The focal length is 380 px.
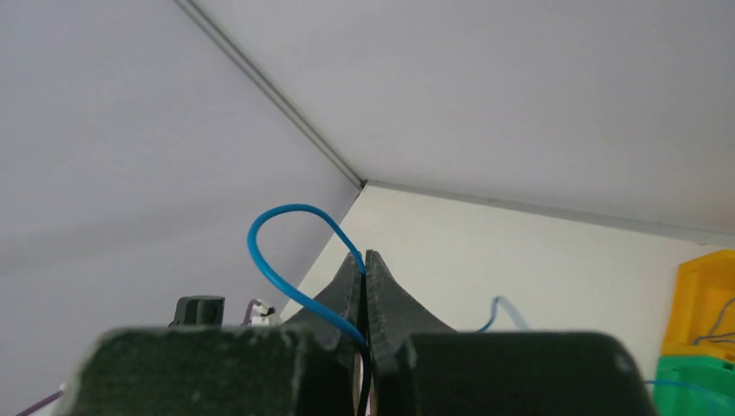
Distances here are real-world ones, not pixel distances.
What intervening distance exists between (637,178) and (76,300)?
0.94 m

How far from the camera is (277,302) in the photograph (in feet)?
3.14

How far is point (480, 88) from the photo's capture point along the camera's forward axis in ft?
1.67

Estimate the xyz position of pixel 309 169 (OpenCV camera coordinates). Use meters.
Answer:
(-0.149, -0.107, 0.956)

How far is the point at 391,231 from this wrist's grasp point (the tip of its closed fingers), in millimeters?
700

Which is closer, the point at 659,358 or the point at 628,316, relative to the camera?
the point at 659,358

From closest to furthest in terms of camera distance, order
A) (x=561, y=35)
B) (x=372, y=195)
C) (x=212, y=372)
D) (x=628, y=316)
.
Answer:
(x=212, y=372) → (x=561, y=35) → (x=628, y=316) → (x=372, y=195)

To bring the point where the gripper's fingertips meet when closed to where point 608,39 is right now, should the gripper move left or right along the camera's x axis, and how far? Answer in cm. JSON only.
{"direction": "right", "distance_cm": 23.5}

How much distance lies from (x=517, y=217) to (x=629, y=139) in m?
0.26

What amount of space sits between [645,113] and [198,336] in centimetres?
50.4

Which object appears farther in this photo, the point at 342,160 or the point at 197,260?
the point at 342,160

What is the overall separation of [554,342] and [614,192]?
0.61 meters

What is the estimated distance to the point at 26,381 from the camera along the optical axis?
2.178 ft

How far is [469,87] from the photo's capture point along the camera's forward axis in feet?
1.69

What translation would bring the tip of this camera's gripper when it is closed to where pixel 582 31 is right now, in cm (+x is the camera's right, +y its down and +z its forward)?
(21.3, -19.6, 21.7)

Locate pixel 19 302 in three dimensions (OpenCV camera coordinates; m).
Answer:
(-0.601, 0.156, 0.639)

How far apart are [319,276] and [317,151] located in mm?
318

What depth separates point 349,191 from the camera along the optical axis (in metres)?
1.05

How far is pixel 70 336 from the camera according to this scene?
69.2 centimetres

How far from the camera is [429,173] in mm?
799

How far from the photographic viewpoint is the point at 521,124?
20.66 inches

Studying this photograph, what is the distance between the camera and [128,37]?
672mm

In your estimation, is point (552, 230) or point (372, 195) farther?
point (372, 195)

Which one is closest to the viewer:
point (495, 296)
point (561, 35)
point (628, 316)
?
point (561, 35)

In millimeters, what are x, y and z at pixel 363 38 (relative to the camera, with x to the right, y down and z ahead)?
(-7, -254, 547)

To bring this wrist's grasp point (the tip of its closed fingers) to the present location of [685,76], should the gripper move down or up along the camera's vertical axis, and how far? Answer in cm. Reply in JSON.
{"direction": "up", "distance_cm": 14.6}

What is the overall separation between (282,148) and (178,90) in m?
0.25
